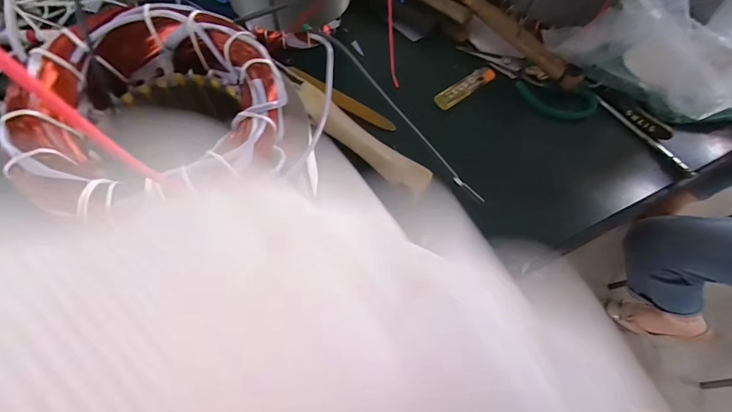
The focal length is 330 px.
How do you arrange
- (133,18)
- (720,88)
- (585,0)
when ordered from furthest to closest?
1. (585,0)
2. (720,88)
3. (133,18)

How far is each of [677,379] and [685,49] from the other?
130.3cm

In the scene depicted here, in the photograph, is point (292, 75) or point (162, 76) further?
point (292, 75)

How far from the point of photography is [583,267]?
50.50 inches

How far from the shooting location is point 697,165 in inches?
16.15

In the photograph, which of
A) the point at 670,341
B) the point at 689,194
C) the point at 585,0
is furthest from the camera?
the point at 689,194

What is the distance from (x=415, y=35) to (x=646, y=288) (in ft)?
3.064

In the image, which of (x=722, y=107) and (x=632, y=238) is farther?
(x=632, y=238)

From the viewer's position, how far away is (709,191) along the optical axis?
128.0cm

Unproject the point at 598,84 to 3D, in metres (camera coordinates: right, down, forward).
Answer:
(0.294, -0.154, 0.423)

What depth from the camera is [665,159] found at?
401 mm

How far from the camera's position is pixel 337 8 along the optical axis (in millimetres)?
424

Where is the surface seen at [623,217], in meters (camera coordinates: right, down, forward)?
(0.275, 0.013, 0.357)

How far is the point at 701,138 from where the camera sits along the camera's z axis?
0.439 meters

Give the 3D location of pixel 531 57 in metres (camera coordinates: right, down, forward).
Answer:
(0.212, -0.190, 0.429)

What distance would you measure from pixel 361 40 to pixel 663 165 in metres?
0.413

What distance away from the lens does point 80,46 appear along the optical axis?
0.181 metres

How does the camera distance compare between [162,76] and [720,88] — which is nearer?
[162,76]

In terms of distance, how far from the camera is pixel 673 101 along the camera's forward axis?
1.171 feet

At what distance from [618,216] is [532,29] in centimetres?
27.6

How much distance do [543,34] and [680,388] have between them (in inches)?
53.86

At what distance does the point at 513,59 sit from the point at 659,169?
0.712 feet

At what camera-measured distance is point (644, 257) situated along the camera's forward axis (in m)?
0.827
